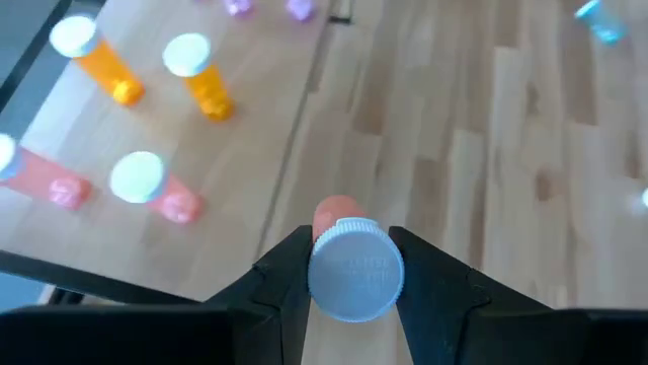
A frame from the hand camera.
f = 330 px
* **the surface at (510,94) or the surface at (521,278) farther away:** the surface at (510,94)
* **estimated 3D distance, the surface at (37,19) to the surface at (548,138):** 2.238 m
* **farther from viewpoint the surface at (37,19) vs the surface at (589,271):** the surface at (37,19)
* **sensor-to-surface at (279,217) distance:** 0.372 m
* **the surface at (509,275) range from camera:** 0.349 m
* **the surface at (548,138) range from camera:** 0.402 m
